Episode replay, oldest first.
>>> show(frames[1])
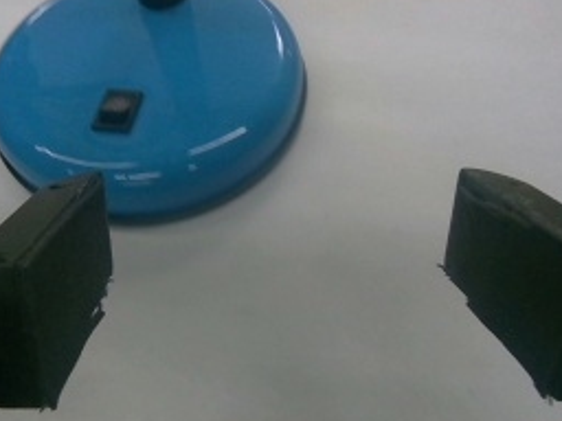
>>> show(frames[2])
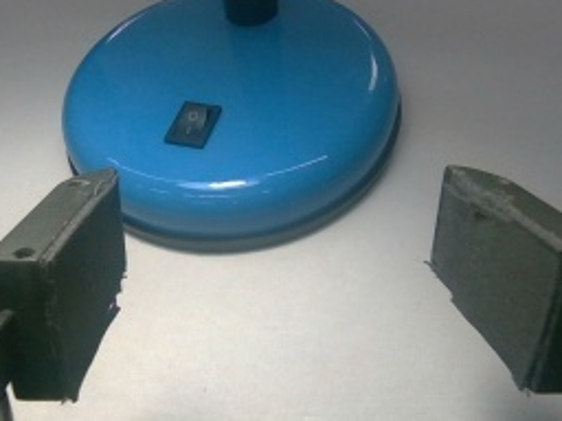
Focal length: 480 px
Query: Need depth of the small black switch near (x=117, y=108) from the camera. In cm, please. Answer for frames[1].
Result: 17.7 centimeters
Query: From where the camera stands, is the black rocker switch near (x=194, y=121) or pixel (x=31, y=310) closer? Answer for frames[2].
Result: pixel (x=31, y=310)
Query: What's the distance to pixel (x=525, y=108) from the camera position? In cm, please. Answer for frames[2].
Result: 20.2 centimeters
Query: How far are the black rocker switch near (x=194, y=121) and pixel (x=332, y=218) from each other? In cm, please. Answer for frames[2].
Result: 6.1 centimeters
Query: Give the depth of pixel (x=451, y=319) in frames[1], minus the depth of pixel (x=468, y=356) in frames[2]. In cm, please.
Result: 2.3 centimeters
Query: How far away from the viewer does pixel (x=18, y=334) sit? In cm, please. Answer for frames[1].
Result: 6.6 centimeters
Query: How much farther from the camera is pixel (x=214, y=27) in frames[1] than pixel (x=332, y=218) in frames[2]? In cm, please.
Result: 3.5 centimeters
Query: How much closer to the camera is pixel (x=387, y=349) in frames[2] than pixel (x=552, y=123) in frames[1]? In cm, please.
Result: 6.9 centimeters
